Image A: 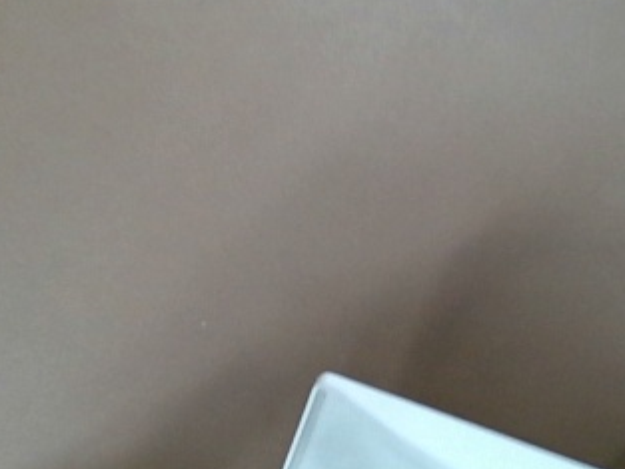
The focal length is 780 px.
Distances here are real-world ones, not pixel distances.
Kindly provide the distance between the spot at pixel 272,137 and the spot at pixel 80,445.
19.5 cm or so.
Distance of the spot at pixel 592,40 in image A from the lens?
Looks like 33.6 cm.
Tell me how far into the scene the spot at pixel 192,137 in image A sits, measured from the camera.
Its depth is about 36.3 cm.
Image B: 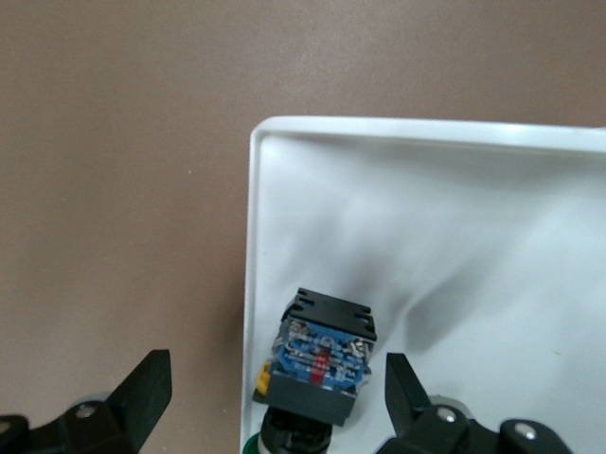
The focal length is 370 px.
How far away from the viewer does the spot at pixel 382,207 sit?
Roughly 21.6 cm from the viewpoint.
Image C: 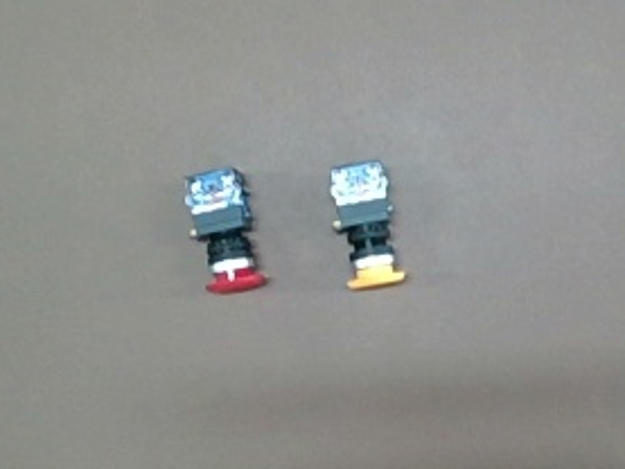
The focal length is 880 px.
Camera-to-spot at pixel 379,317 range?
It's 58.9 cm away.
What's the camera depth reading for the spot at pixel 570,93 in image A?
The spot at pixel 570,93 in image A sits about 34.1 cm away.
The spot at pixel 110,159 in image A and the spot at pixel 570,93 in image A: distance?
Just about 21.2 cm.
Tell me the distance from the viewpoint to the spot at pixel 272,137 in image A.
Somewhere near 35.9 cm.
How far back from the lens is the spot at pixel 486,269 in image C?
It's about 58.0 cm away.
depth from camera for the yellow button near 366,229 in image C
About 56.6 cm.
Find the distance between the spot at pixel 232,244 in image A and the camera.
Estimated at 37.2 cm.
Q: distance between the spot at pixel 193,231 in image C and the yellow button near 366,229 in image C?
They're about 12.0 cm apart.
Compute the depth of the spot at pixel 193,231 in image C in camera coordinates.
60.1 cm from the camera.
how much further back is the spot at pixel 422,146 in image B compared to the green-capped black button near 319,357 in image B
Roughly 6.1 cm farther from the camera.
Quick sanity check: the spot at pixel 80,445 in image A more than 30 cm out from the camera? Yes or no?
Yes.
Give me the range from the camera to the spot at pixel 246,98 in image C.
The camera is 60.3 cm from the spot at pixel 246,98 in image C.
